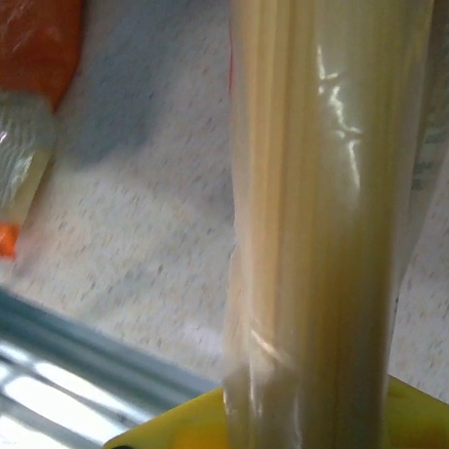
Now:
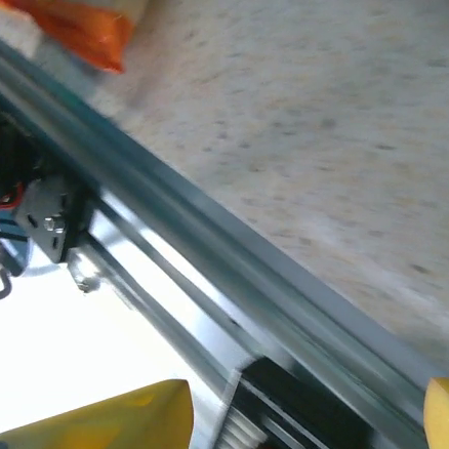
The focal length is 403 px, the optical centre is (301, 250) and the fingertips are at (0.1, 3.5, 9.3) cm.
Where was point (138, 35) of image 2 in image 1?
[23, 231]
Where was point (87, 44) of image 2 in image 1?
out of view
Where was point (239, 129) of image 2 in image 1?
[103, 280]
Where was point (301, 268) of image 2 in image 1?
[162, 360]
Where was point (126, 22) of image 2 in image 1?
[17, 226]
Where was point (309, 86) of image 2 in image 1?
[144, 249]
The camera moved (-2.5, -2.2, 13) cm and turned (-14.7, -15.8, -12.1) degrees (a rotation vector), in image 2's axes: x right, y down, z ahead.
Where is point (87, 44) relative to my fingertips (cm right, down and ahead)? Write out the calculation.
Match in image 1: out of view, so can't triangulate
Estimated depth ≈ 20.7 cm
Right of the camera ≈ -11.2 cm
Down from the camera ≈ -10.7 cm
From the fingertips = (right, down, depth) - fingertips = (-11.2, -10.7, 20.7) - (0.1, 3.5, 9.3) = (-11.3, -14.2, 11.4) cm
Between the fingers? no
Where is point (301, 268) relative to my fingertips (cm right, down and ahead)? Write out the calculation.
Match in image 1: (162, 360)
Lens distortion: small
Without the rotation = (162, 360) rotated by (14.7, 15.8, 12.1) degrees = (273, 234)
Disparity in y = 234 - 268 = -34 px
Pixels from centre = 234 - 250 = -16 px
Depth = (focal length · move down - pixels from centre · move ahead) / disparity = (403 · (-2.2) - (-16) · 13) / (-34) = (-886.6 - (-208)) / (-34) = -678.6 / (-34) = 20.0 cm
Right of the camera = (x - centre x) · depth / focal length = (301 - 301) · 20.0 / 403 = 0.0 cm
Down from the camera = (y - centre y) · depth / focal length = (268 - 250) · 20.0 / 403 = 0.9 cm
From the fingertips = (right, down, depth) - fingertips = (0.0, 0.9, 20.0) - (0.1, 3.5, 9.3) = (-0.1, -2.6, 10.7) cm
Between the fingers? no
